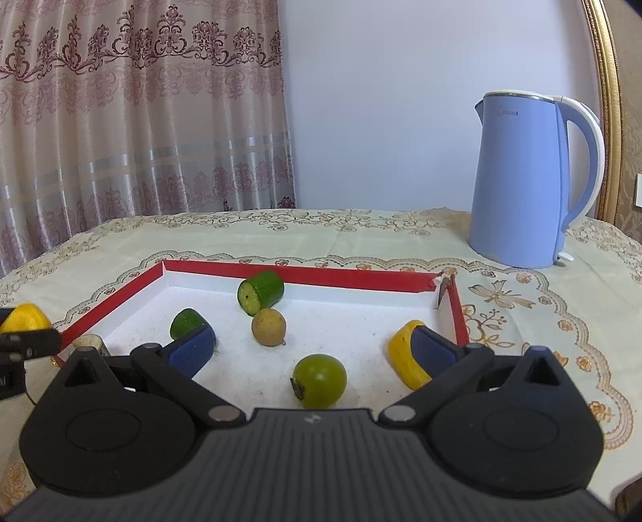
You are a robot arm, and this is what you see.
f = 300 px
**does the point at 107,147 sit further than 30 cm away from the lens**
yes

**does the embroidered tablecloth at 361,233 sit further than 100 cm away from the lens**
no

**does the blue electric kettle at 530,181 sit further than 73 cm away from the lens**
no

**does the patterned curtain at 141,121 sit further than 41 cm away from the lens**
yes

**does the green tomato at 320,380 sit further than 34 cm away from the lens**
no

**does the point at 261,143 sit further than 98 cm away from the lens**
yes

